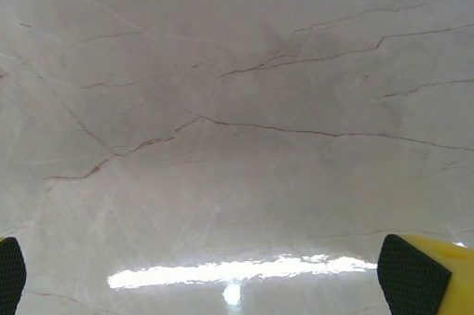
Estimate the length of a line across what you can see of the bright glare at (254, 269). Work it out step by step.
Real size: about 9.4 cm
Opposite edges: (107, 280), (364, 261)
Size in the image = sqrt((364 - 107)^2 + (280 - 261)^2) = 258 px
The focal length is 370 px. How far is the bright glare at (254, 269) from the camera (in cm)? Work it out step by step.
Depth = focal length * real size / size in the image = 370 * 9.4 / 258 = 13.5 cm
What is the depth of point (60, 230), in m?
0.146
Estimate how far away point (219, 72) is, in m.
0.122
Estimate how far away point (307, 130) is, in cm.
11.7
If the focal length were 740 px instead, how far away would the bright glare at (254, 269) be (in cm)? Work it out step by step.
Depth = focal length * real size / size in the image = 740 * 9.4 / 258 = 27.0 cm
